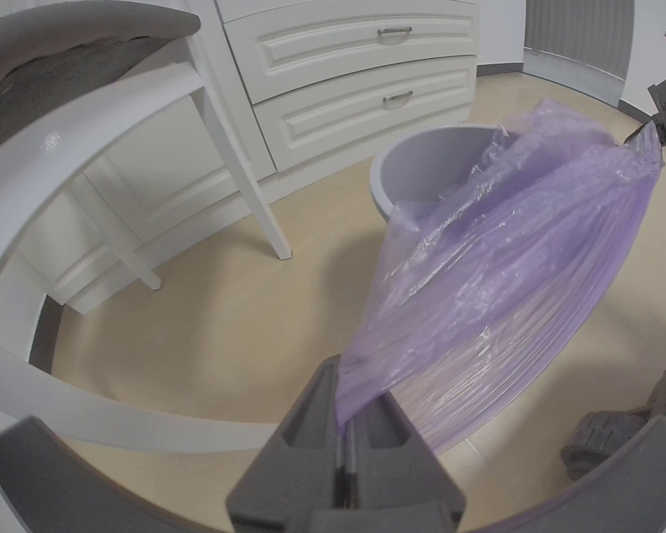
which one closer to camera, the spot at pixel x=260, y=366 or the spot at pixel x=273, y=112?
spot at pixel x=260, y=366
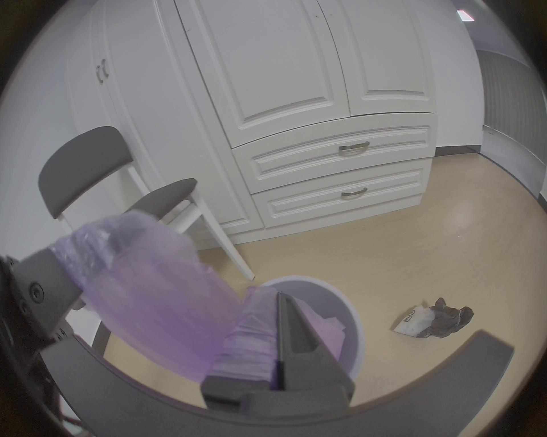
which one closer to camera, the spot at pixel x=279, y=210 or the spot at pixel x=379, y=312?
spot at pixel x=379, y=312
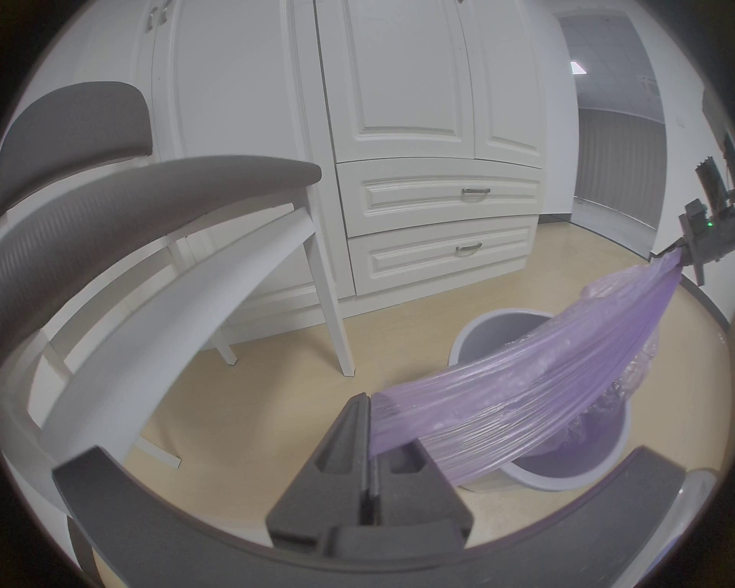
which one closer to camera, the spot at pixel x=396, y=297 or the spot at pixel x=361, y=204?
spot at pixel x=361, y=204
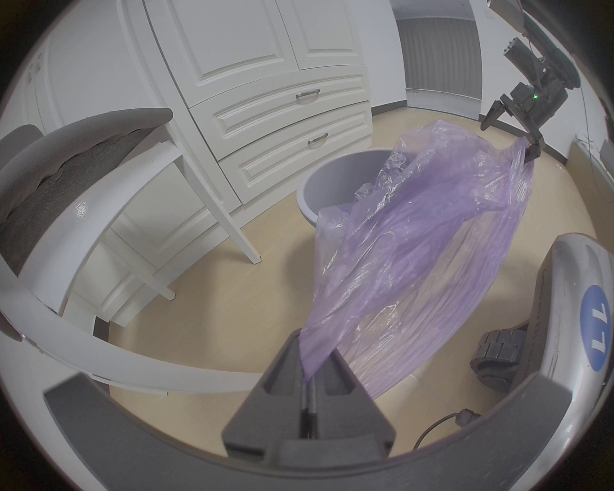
which one closer to camera, the spot at pixel x=277, y=133 or the spot at pixel x=191, y=112?
spot at pixel x=191, y=112
